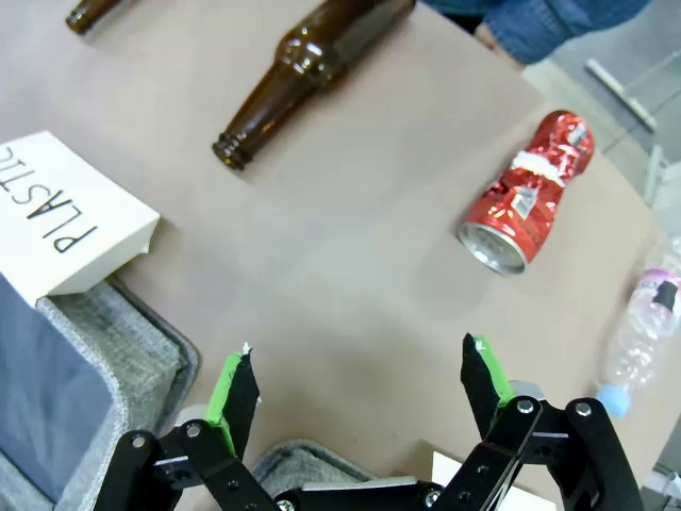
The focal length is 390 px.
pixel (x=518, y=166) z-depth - 24 cm
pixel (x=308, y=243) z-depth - 25 cm
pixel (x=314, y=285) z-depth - 25 cm
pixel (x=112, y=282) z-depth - 23 cm
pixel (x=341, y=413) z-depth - 25 cm
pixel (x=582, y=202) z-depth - 29 cm
